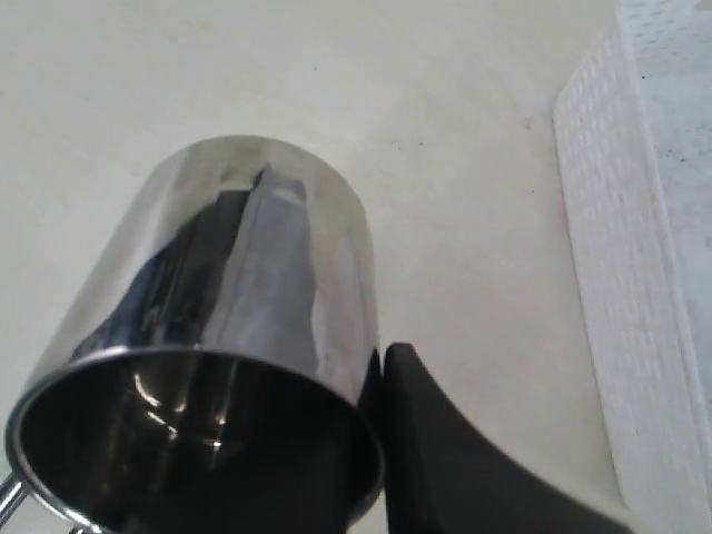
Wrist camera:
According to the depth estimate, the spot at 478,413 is 10 inches from the camera.
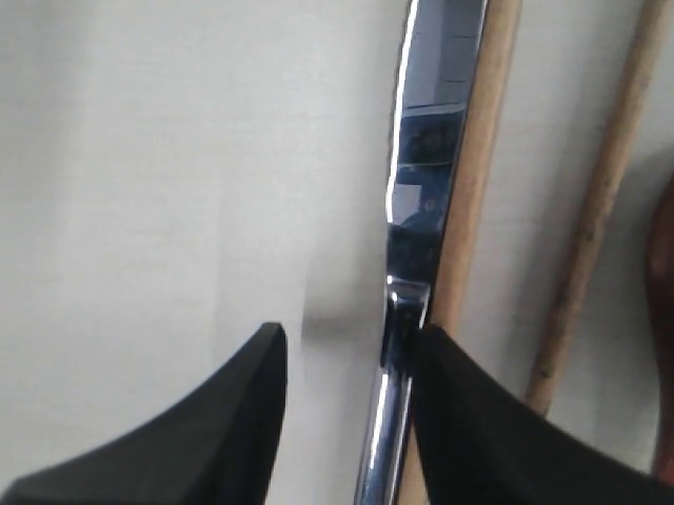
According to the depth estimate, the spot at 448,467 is 3 inches from the camera.
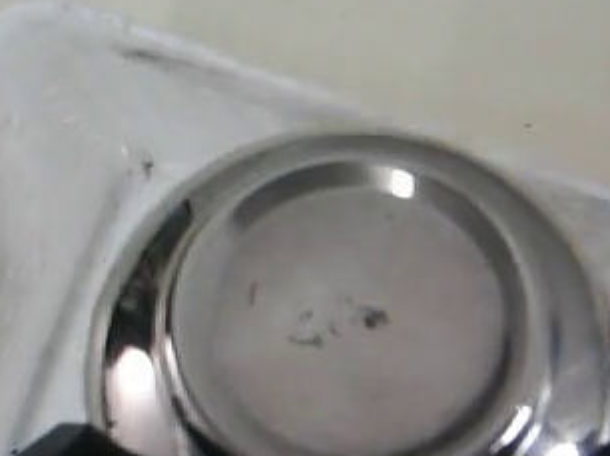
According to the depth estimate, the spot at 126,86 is 8 inches from the camera.
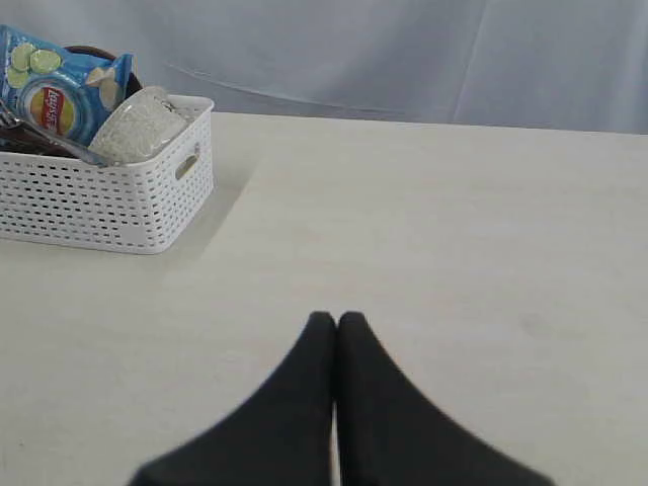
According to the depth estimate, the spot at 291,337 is 14 inches from the camera.
